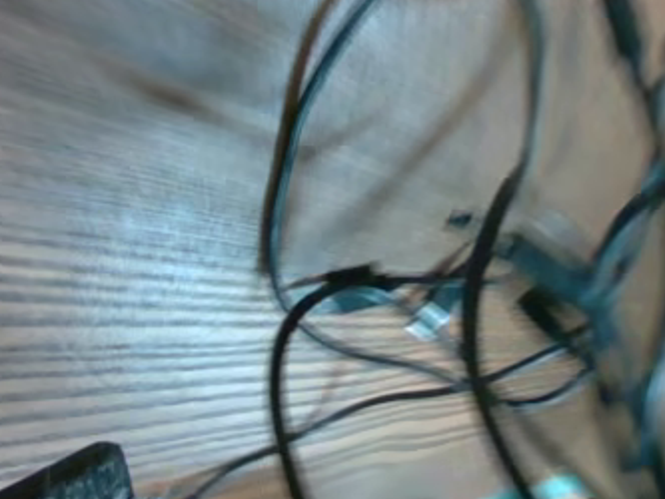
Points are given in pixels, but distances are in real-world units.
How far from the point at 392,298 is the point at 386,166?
0.248 ft

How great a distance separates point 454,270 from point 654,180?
6.93 inches

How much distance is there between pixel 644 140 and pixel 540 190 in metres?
0.087

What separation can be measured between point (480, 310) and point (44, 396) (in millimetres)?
212

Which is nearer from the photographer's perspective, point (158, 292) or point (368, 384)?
point (158, 292)

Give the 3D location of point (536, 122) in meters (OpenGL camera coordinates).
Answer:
(0.080, 0.050, -0.247)

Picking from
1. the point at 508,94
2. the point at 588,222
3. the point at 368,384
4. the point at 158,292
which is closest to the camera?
the point at 158,292

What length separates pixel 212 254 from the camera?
19.0cm

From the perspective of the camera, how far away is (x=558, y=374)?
1.758ft

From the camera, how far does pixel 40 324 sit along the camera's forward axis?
0.561 ft

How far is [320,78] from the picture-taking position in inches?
6.71

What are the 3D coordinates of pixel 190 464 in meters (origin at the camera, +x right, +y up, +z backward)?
(-0.052, -0.081, -0.257)

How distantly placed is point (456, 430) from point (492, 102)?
0.967ft

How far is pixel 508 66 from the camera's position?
0.213m

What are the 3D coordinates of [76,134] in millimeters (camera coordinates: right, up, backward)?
(-51, 24, -144)

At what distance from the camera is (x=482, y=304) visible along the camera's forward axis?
331mm

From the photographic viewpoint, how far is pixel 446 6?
0.586 feet

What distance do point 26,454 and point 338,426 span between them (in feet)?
0.499

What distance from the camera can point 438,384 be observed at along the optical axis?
369 millimetres

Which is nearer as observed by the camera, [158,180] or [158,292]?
[158,180]

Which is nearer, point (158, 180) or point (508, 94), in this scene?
point (158, 180)

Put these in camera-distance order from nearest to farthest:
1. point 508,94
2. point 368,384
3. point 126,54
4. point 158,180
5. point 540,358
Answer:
point 126,54 < point 158,180 < point 508,94 < point 368,384 < point 540,358

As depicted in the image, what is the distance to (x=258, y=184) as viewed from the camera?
182 millimetres
